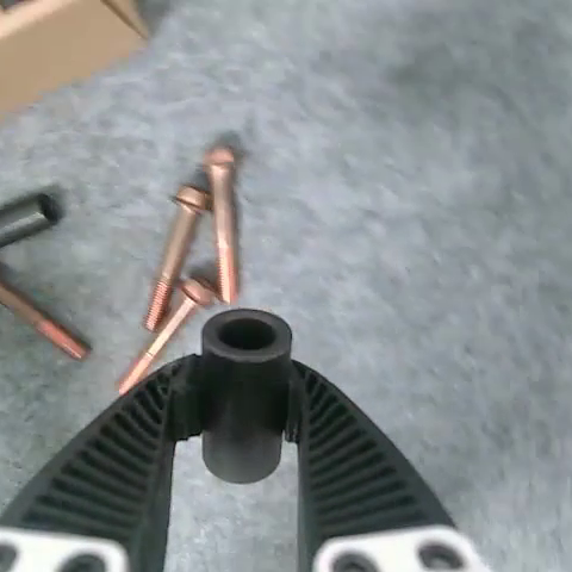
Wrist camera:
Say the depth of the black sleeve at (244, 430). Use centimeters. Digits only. 12.0
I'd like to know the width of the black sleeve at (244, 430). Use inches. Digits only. 0.7
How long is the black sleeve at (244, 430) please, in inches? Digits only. 1.7
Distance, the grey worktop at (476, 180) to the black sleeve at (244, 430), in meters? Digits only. 0.185
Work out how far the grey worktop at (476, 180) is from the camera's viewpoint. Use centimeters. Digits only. 25.1
